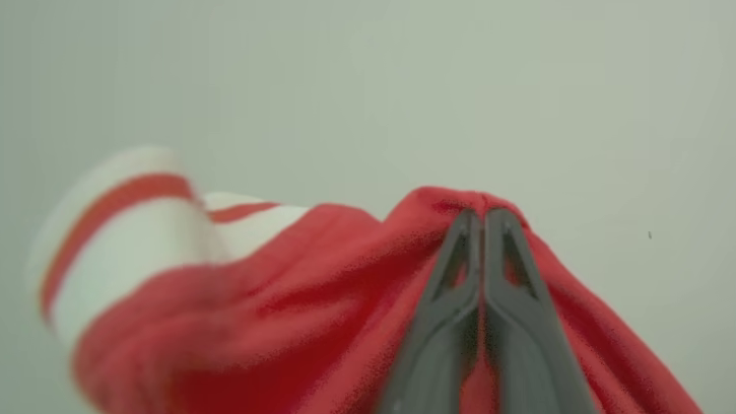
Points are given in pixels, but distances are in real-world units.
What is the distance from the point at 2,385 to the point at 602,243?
29.11 inches

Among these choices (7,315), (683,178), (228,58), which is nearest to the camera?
(683,178)

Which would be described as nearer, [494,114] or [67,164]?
[494,114]

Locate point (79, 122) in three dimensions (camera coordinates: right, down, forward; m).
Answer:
(-0.314, -0.095, 0.614)

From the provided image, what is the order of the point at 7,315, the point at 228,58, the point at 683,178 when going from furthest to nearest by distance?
the point at 7,315, the point at 228,58, the point at 683,178

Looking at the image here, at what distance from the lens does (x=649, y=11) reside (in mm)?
422

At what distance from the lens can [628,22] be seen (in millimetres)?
429

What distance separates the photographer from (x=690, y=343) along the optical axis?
0.452 meters

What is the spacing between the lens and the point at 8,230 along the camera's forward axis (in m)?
0.666

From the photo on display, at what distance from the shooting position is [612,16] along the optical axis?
43.3cm

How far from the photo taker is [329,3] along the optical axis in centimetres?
51.3

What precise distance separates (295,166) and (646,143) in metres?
0.356

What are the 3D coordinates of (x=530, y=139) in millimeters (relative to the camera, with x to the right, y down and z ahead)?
(158, -66, 471)

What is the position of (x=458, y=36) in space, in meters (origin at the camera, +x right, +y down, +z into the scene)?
(0.087, -0.169, 0.479)

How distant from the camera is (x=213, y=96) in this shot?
22.17 inches

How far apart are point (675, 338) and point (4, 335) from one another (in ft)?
2.543

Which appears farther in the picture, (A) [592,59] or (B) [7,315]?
(B) [7,315]

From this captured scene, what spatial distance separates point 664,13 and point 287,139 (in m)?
0.397

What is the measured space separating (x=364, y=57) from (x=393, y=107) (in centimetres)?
5.8

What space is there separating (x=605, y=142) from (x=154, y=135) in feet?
1.559

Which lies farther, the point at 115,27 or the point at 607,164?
the point at 115,27

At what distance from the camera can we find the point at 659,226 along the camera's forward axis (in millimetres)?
445

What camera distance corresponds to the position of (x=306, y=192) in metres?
0.549
